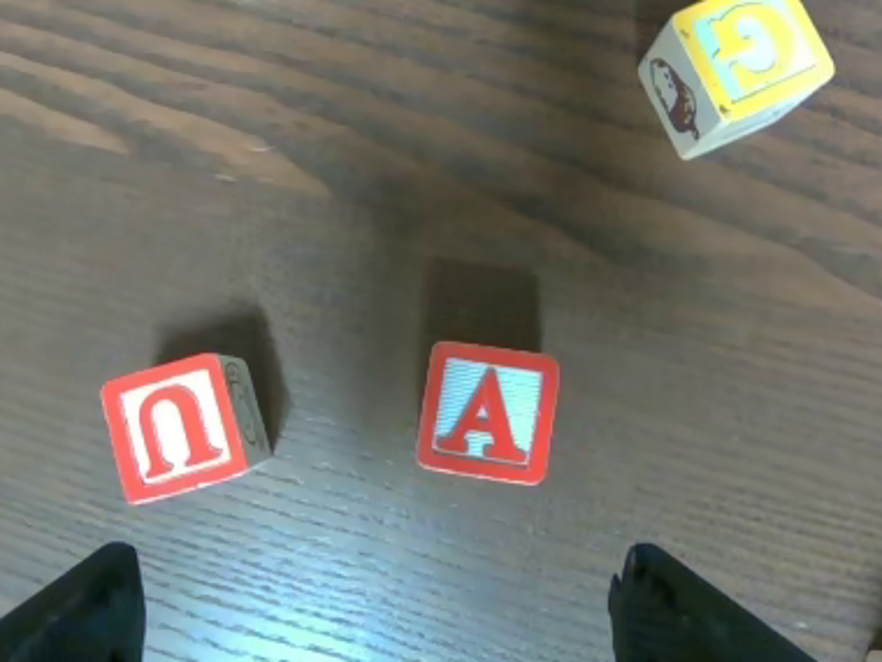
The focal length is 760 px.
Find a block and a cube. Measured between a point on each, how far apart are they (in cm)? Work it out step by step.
Block: pixel (734, 63), depth: about 17.9 cm
Cube: pixel (189, 437), depth: about 17.9 cm
Gap across the image: about 15.8 cm
Depth gap = 17.9 - 17.9 = 0.0 cm
Straight-line distance = sqrt(gap across the image^2 + depth gap^2) = sqrt(15.8^2 + 0.0^2) = 15.8 cm
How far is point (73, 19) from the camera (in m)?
0.22
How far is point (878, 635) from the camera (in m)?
0.19
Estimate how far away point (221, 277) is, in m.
0.21
